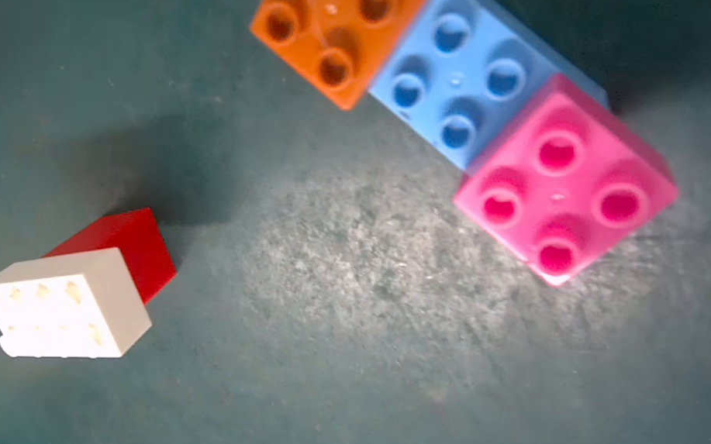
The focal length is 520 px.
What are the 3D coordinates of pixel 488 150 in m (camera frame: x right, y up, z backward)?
(0.030, 0.016, -0.140)

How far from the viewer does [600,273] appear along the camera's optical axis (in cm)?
17.6

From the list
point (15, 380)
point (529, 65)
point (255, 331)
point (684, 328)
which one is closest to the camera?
point (529, 65)

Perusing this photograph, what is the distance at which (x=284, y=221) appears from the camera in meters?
0.198

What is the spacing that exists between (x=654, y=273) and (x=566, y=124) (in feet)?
0.235

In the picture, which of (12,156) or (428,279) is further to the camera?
(12,156)

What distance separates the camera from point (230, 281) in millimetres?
218

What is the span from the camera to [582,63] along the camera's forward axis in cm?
15.5

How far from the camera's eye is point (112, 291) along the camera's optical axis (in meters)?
0.171

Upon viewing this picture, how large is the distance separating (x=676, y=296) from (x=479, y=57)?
0.292 ft

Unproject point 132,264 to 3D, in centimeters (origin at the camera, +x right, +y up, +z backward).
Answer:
(-9.1, -1.6, -19.8)

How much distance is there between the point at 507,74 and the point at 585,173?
0.030m

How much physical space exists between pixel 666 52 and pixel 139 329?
0.173 meters

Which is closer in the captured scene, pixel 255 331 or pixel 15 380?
pixel 255 331

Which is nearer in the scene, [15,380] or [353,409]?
[353,409]

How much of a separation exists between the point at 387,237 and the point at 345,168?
1.07 inches

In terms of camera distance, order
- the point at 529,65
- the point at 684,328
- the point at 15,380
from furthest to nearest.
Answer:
the point at 15,380, the point at 684,328, the point at 529,65

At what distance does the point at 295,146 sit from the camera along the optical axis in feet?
0.607

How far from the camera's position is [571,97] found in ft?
0.409

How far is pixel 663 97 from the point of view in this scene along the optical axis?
0.505 ft

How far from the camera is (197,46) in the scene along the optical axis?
0.590ft

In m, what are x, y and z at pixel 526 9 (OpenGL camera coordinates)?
(0.041, 0.051, -0.153)

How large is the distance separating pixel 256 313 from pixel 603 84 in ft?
0.465
